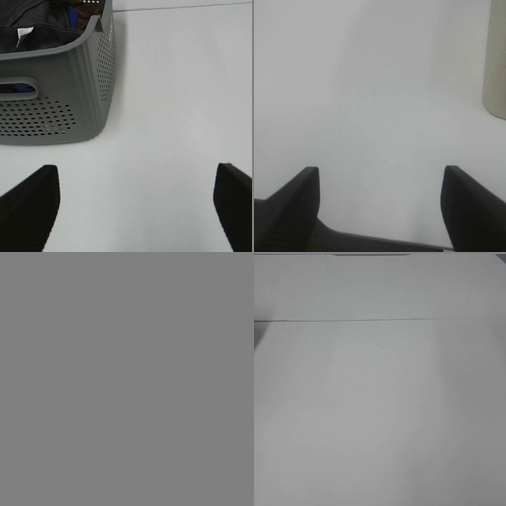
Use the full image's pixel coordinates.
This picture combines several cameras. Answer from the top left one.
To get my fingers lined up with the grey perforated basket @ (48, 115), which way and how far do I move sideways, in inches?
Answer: Roughly 4.7 inches left for the grey perforated basket @ (48, 115).
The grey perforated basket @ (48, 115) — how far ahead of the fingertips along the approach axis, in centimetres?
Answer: Close to 23.6 centimetres.
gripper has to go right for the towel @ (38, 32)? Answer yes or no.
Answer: No.
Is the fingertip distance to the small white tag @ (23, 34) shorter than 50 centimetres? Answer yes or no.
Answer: Yes.
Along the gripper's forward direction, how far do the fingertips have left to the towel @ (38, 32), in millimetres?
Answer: 351 millimetres ahead.
